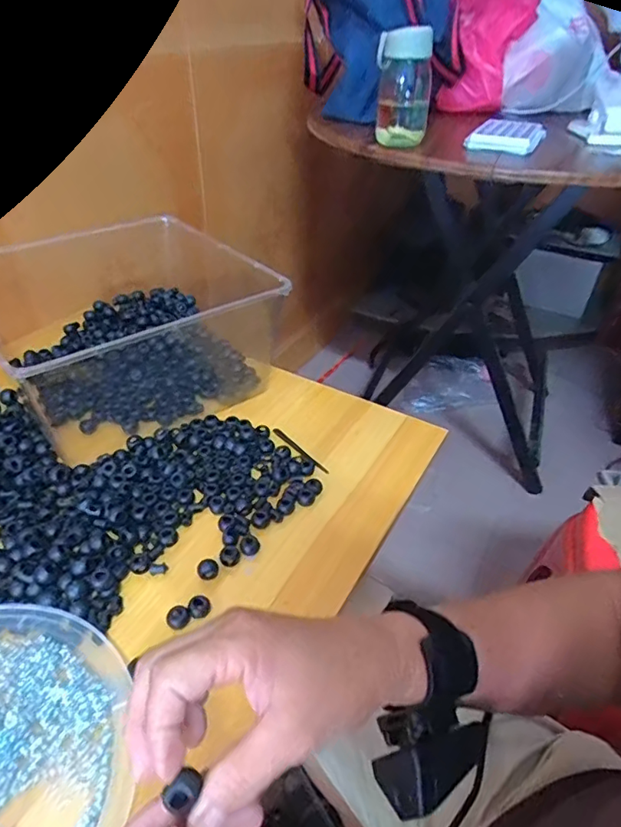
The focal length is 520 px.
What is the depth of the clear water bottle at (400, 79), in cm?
73.5
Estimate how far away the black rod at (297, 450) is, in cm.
57.9
